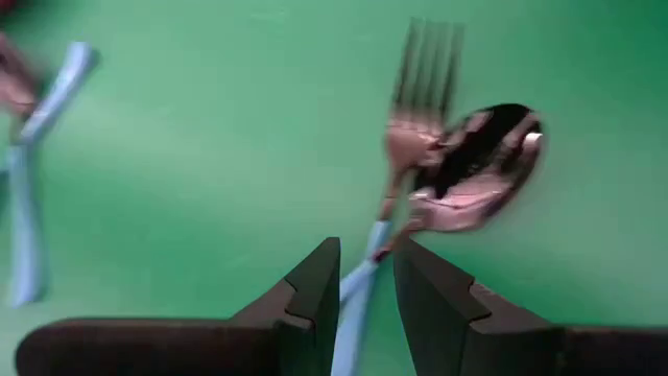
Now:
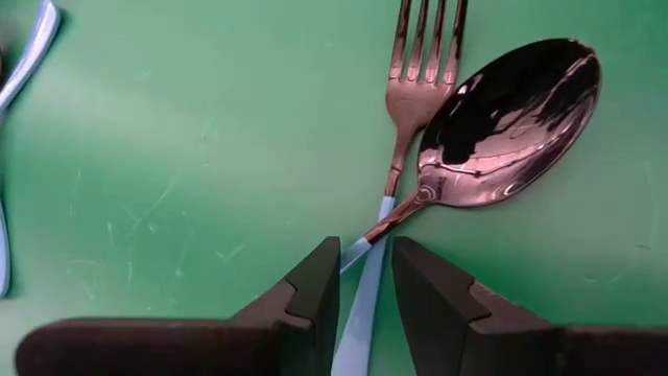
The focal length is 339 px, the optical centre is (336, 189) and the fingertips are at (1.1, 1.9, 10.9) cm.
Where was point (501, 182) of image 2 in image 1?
[473, 214]
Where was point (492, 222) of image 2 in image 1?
[470, 243]
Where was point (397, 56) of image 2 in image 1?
[393, 108]
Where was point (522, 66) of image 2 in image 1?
[487, 124]
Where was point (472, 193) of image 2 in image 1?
[453, 222]
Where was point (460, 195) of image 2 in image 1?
[444, 223]
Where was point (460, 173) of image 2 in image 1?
[443, 206]
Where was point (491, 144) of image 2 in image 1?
[465, 183]
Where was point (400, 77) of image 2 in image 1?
[395, 125]
